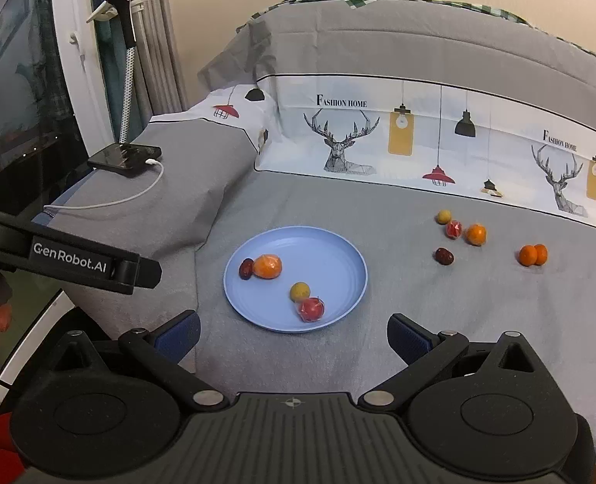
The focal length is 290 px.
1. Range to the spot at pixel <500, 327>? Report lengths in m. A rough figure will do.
Around 0.31 m.
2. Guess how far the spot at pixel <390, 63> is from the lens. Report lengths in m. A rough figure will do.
Around 0.58 m.
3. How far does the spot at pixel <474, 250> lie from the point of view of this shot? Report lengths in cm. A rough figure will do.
Around 43 cm.
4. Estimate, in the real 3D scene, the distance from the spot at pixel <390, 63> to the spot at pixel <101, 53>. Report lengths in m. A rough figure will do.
Around 0.95 m.
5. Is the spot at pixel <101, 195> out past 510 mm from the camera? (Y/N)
N.
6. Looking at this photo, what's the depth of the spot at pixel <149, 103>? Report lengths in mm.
Around 834 mm.
